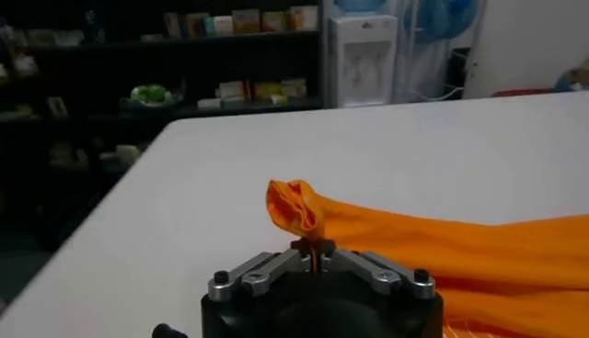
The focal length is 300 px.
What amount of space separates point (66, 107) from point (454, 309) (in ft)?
7.268

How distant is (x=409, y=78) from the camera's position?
6.432 feet

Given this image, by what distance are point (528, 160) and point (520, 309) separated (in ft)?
0.831

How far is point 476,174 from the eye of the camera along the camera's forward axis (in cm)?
39.6

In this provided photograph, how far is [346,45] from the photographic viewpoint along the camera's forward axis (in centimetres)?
148.7

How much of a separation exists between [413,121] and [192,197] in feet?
1.345

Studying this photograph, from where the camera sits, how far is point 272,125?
586 mm

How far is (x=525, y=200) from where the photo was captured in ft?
1.125

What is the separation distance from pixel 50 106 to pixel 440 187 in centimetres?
222.3

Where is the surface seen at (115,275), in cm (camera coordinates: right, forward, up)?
(-17.5, 28.8, -9.9)

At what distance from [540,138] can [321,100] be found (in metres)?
1.349

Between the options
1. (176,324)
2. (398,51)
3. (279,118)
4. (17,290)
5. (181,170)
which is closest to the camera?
(176,324)

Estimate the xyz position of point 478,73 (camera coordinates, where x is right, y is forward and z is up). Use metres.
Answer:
(1.190, 1.971, 0.644)

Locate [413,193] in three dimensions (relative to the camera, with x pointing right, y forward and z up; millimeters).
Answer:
(143, 369, -26)

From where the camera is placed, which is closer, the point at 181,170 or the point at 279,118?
the point at 181,170

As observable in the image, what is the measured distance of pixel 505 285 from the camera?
0.259m

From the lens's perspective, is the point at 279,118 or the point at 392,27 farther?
the point at 392,27

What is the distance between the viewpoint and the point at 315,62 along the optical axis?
1841 mm

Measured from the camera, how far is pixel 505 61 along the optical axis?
194.1cm

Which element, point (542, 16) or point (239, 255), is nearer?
point (239, 255)

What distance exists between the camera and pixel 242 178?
425mm

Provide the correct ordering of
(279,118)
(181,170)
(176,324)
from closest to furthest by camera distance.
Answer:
(176,324), (181,170), (279,118)

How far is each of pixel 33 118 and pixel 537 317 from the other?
2.292 m
